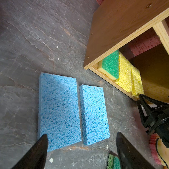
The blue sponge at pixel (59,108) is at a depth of 6.8 inches.
